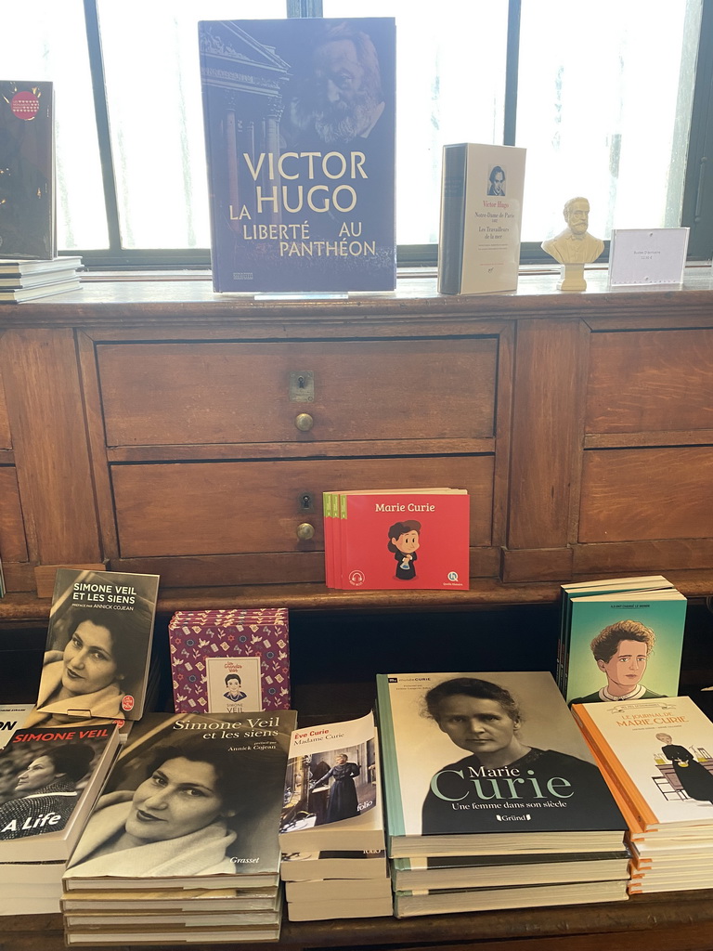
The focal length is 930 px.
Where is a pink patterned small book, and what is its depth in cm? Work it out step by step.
Pixel: (230, 660)
Endpoints: (171, 664), (289, 657)
Size in the image = √((289 - 171)² + (664 - 657)²) = 118 px
Actual size ≈ 13.8 cm
Depth = focal length × actual size / size in the image = 930 × 13.8 / 118 = 108.8 cm
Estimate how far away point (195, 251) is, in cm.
145.8
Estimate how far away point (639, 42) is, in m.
1.414
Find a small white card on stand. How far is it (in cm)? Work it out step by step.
Pixel: (647, 255)
Endpoints: (609, 260), (686, 250)
Size in the image = √((686 - 609)² + (260 - 250)²) = 78 px
Actual size ≈ 9.1 cm
Depth = focal length × actual size / size in the image = 930 × 9.1 / 78 = 108.5 cm
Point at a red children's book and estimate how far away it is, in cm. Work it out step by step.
Pixel: (399, 540)
Endpoints: (325, 542), (468, 537)
Size in the image = √((468 - 325)² + (542 - 537)²) = 143 px
Actual size ≈ 16.7 cm
Depth = focal length × actual size / size in the image = 930 × 16.7 / 143 = 108.6 cm
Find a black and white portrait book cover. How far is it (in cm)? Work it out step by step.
Pixel: (486, 757)
Endpoints: (381, 724), (610, 795)
Size in the image = √((610 - 381)² + (795 - 724)²) = 240 px
Actual size ≈ 26.1 cm
Depth = focal length × actual size / size in the image = 930 × 26.1 / 240 = 101.1 cm
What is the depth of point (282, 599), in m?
1.097
